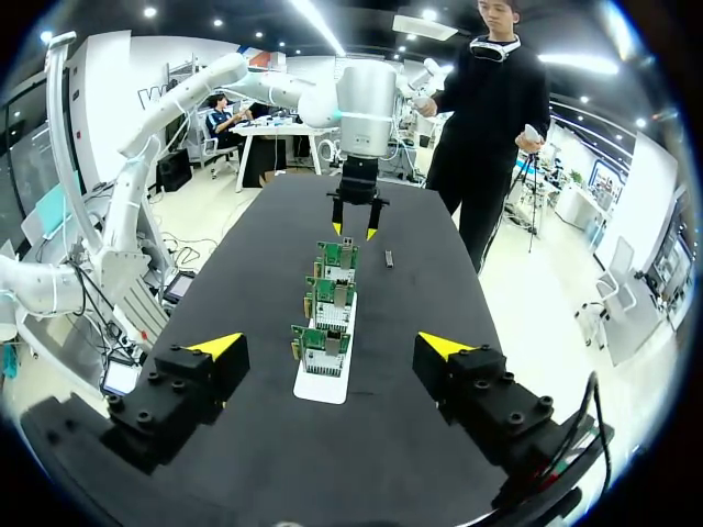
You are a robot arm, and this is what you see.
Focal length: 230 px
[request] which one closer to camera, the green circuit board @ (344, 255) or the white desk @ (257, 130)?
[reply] The green circuit board.
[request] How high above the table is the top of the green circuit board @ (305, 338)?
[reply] ~151 millimetres.
